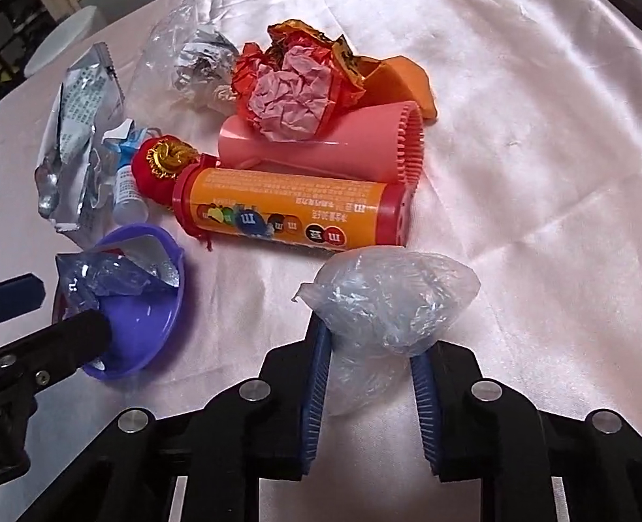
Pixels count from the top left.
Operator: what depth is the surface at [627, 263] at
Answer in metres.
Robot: Roughly 0.119m.
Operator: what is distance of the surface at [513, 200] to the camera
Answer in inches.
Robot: About 5.8in.
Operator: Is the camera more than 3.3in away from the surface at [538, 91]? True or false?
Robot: True
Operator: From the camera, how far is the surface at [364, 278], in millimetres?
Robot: About 109mm.
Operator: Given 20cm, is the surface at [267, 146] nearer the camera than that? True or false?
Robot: True
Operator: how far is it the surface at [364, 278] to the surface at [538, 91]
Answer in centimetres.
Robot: The distance is about 14.1cm.
